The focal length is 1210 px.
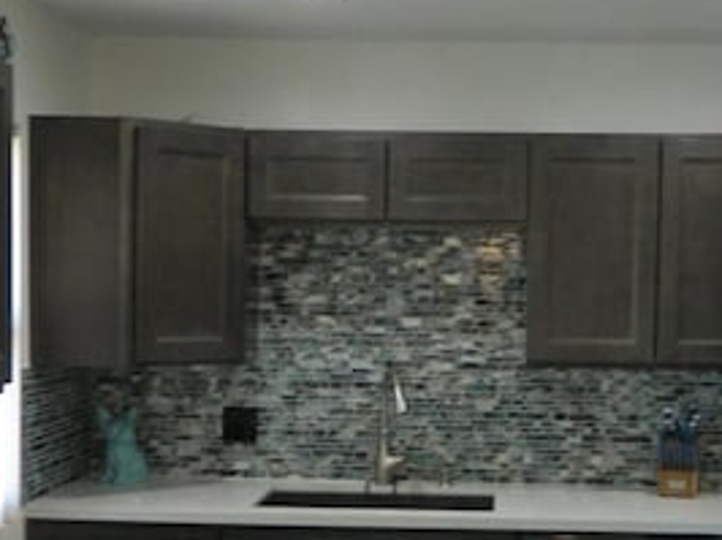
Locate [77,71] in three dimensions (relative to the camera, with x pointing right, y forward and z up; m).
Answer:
(-0.95, 4.21, 0.65)

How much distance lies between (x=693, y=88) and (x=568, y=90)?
42cm

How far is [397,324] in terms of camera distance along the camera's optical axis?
4.24 m

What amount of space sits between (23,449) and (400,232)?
57.1 inches

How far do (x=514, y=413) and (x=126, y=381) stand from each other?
1.37 metres

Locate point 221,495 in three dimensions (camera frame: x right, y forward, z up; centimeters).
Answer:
(-45, 391, -73)

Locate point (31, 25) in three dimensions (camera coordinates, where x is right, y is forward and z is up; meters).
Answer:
(-0.98, 3.80, 0.72)

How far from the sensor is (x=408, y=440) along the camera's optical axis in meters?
4.21

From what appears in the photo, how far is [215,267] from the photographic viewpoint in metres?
3.95

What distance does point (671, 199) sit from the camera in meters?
3.84

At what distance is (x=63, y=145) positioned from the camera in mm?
3811

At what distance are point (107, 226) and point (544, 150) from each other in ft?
4.57

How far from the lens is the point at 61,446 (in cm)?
399

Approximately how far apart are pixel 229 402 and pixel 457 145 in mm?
1206

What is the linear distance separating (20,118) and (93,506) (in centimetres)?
120

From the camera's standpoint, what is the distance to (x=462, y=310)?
13.8 feet

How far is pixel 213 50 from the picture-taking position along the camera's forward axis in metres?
4.29

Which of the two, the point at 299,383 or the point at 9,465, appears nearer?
the point at 9,465

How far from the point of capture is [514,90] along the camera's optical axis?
4188mm
